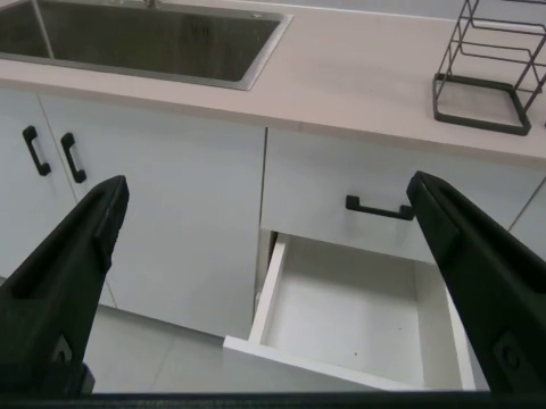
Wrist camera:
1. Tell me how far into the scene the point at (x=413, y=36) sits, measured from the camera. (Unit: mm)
840
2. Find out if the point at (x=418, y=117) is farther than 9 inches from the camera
yes
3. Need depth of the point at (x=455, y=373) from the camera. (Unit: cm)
58.9
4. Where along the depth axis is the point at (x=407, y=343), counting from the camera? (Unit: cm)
73.6
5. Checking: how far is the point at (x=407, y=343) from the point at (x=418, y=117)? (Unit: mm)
438
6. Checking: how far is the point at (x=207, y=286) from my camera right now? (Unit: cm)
82.0
